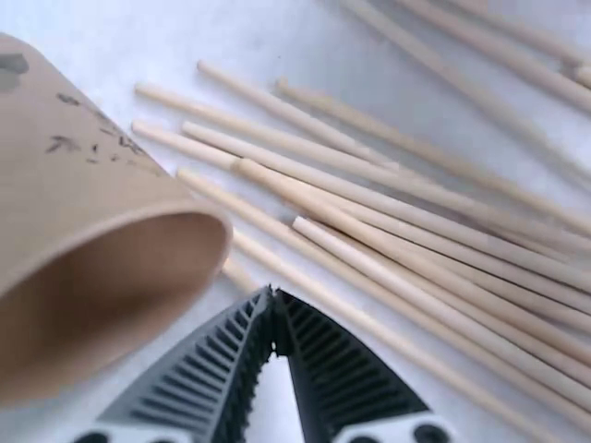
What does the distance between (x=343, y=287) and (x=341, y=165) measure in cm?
4.2

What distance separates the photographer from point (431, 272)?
137 mm

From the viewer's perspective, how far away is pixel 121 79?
161 millimetres

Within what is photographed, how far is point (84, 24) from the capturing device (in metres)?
0.167

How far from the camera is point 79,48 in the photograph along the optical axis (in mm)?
165

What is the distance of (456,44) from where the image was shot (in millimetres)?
151

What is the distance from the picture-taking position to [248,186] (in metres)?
0.149

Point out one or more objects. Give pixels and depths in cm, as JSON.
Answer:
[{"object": "chopsticks", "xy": [368, 197], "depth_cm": 14.3}]

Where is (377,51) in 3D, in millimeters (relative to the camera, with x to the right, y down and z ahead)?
(30, -63, 154)

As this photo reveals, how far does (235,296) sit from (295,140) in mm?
59

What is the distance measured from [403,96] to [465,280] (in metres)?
0.068

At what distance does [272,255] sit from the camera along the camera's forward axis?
142 mm

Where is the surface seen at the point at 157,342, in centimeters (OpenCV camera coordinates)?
(-4.7, 4.1, 14.2)

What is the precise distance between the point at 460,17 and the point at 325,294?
0.112 meters

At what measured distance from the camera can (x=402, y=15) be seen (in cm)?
15.5
